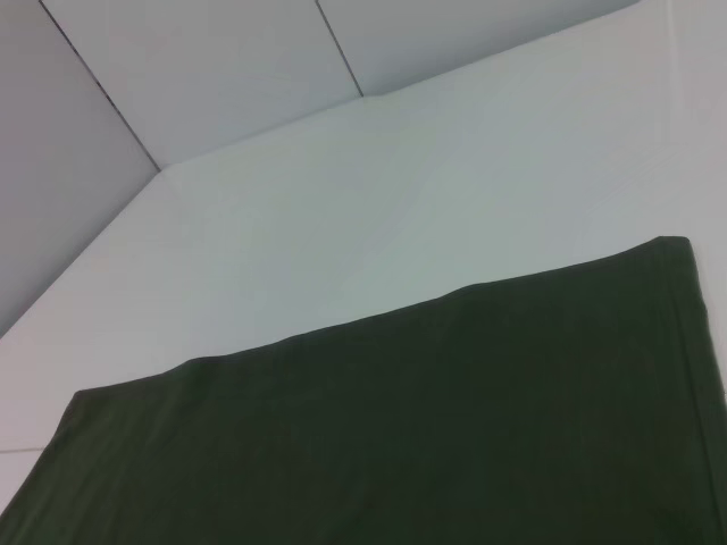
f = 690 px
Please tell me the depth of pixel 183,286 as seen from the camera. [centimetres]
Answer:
74.3
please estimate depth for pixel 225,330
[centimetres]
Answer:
61.6
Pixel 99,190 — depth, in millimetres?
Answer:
1060
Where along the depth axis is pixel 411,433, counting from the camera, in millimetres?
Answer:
400
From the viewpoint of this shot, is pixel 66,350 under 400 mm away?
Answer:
Nope.
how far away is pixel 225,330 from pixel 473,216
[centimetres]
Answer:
24.1
